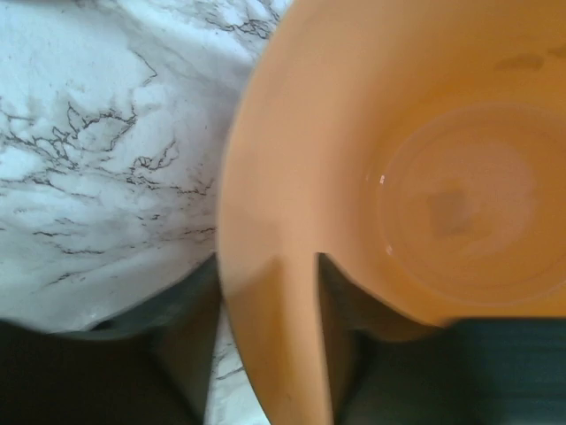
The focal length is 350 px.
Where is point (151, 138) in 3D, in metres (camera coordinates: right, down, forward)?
(-0.071, -0.041, 0.182)

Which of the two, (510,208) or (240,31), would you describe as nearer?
(510,208)

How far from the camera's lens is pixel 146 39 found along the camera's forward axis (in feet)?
0.58

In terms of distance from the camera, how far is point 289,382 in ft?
0.46

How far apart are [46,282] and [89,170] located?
0.05m

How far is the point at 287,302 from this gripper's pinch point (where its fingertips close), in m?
0.02

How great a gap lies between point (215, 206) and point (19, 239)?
9.8 cm

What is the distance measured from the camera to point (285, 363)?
0.14 m

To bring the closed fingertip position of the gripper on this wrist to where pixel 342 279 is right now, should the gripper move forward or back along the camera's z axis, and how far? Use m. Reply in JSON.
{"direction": "back", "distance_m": 0.039}

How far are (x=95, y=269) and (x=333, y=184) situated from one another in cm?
12.4

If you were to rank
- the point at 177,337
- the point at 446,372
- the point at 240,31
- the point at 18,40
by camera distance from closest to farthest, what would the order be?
1. the point at 446,372
2. the point at 177,337
3. the point at 18,40
4. the point at 240,31

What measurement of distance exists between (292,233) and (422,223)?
0.09 metres

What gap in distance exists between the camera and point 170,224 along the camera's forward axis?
0.627 ft

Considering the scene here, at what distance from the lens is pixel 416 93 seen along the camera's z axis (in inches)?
7.00

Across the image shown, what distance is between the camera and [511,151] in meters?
0.18

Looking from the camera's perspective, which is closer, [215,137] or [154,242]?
[154,242]

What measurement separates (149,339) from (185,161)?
0.470 feet

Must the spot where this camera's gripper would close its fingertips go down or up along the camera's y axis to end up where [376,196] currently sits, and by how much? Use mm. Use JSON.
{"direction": "up", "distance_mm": 31}

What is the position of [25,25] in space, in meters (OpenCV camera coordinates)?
(-0.108, -0.079, 0.142)

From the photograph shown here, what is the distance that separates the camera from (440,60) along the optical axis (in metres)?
0.17

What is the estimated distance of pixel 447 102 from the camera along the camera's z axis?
0.18 meters

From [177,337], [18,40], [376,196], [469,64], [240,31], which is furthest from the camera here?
[240,31]

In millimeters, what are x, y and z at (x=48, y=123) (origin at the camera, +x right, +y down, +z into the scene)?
(-103, -40, 149)

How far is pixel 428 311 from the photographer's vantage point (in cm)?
19.4

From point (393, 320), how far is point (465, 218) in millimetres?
141

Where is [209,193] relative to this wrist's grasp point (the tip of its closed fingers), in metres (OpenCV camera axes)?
(-0.039, -0.033, 0.060)

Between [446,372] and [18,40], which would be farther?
[18,40]
